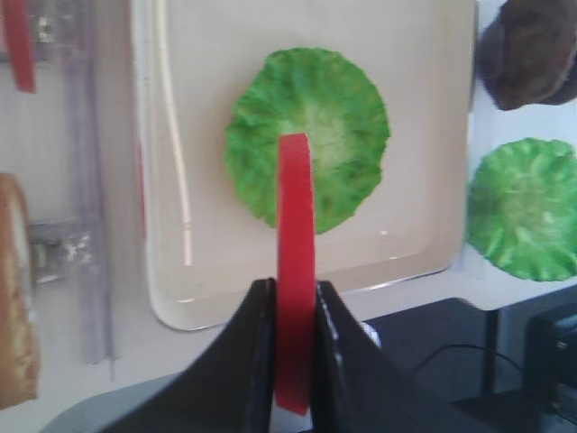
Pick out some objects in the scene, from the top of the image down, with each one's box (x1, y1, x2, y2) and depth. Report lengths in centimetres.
1. beige plastic tray: [133, 0, 475, 330], 28.4 cm
2. clear plastic container: [0, 0, 114, 364], 23.6 cm
3. clear plastic container: [460, 0, 577, 305], 38.3 cm
4. dark brown patty: [485, 0, 577, 110], 31.5 cm
5. green lettuce leaf: [224, 48, 389, 234], 28.6 cm
6. green lettuce leaf: [468, 138, 577, 281], 37.3 cm
7. brown bread: [0, 173, 40, 410], 15.1 cm

